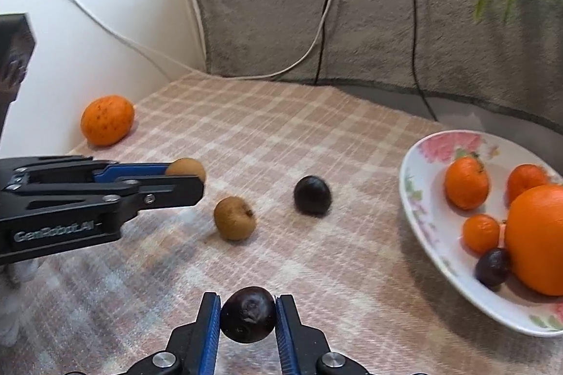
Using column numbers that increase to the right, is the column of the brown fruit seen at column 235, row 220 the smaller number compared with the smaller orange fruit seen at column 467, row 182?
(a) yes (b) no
a
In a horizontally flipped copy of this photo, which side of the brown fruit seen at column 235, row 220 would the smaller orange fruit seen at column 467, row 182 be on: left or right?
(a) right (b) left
b
